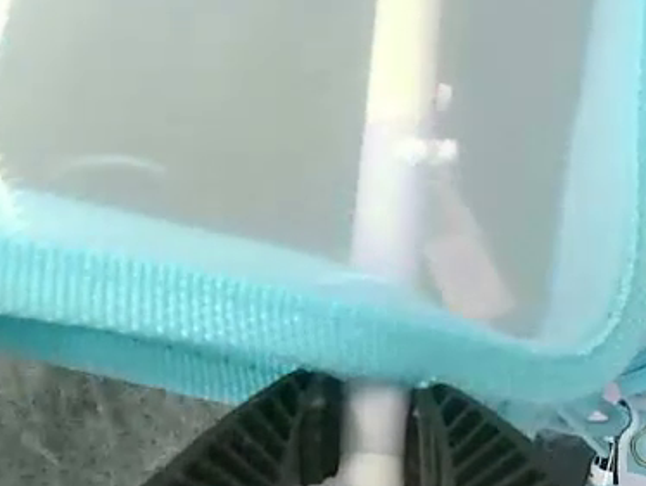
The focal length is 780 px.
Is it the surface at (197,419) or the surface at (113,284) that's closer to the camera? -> the surface at (113,284)
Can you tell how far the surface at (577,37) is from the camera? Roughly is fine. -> about 173 mm
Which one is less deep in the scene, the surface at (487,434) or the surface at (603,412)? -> the surface at (487,434)
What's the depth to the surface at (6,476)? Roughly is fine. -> about 242 mm
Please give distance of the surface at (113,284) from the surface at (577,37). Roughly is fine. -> about 114 mm
